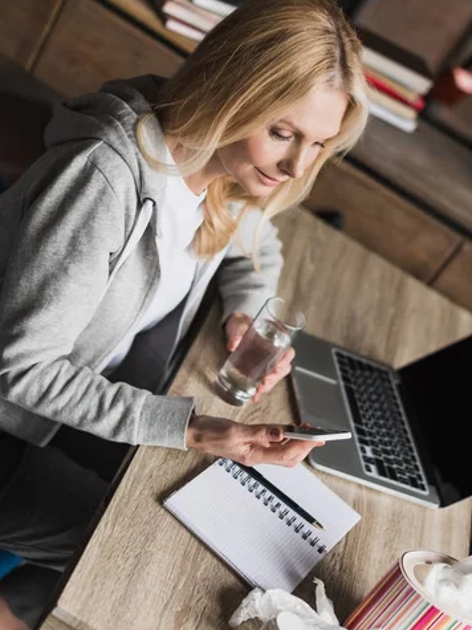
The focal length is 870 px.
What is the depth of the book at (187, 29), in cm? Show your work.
Edges: (164, 21), (203, 38)
Physical size ≈ 10.4 cm
Size in the image = √((203 − 164)² + (38 − 21)²) = 43 px
Distance from the camera = focal length × physical size ÷ size in the image = 870 × 10.4 ÷ 43 = 210.4 cm
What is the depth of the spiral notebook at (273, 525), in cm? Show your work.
Edges: (208, 466), (317, 564)
Physical size ≈ 19.8 cm
Size in the image = √((317 − 208)² + (564 − 466)²) = 147 px
Distance from the camera = focal length × physical size ÷ size in the image = 870 × 19.8 ÷ 147 = 117.2 cm
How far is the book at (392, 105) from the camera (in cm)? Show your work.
Edges: (368, 93), (416, 118)
Physical size ≈ 14.4 cm
Size in the image = √((416 − 368)² + (118 − 93)²) = 54 px
Distance from the camera = focal length × physical size ÷ size in the image = 870 × 14.4 ÷ 54 = 232.0 cm
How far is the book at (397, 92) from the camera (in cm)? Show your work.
Edges: (364, 75), (423, 106)
Physical size ≈ 17.8 cm
Size in the image = √((423 − 364)² + (106 − 75)²) = 67 px
Distance from the camera = focal length × physical size ÷ size in the image = 870 × 17.8 ÷ 67 = 231.1 cm
